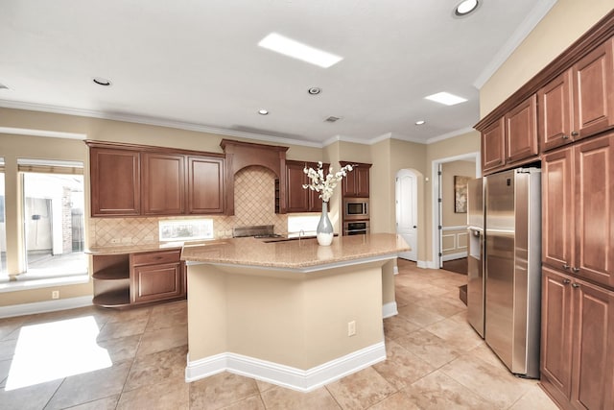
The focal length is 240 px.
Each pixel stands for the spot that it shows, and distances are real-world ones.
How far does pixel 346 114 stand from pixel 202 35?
238cm

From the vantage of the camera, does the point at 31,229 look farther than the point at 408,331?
Yes

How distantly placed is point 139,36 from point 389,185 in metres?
4.43

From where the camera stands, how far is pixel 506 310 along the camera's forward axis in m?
2.01

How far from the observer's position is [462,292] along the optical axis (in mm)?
3467

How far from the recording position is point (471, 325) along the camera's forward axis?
2746 millimetres

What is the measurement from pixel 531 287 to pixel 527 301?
0.37 ft

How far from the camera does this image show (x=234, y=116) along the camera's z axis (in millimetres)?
3832

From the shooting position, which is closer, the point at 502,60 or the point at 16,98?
the point at 502,60

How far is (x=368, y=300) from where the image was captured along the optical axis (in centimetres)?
216

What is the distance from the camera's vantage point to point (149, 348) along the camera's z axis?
8.02 feet

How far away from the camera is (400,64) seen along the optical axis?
2.50 m

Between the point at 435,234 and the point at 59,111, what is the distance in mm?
6810

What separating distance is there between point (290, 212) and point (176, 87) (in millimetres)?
2715

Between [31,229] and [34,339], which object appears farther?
[31,229]

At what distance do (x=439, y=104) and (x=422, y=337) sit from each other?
312 centimetres

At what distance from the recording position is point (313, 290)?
189cm

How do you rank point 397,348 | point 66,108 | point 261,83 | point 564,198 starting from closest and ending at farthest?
1. point 564,198
2. point 397,348
3. point 261,83
4. point 66,108

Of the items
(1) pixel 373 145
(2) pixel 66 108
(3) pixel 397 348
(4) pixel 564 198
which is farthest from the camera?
(1) pixel 373 145

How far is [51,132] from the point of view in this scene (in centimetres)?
331

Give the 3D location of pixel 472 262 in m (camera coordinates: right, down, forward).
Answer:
(1.81, 0.63, 2.62)

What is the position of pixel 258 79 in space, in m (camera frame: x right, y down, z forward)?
(-0.56, -1.44, 2.74)

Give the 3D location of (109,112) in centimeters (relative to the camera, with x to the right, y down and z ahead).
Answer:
(-294, -138, 356)
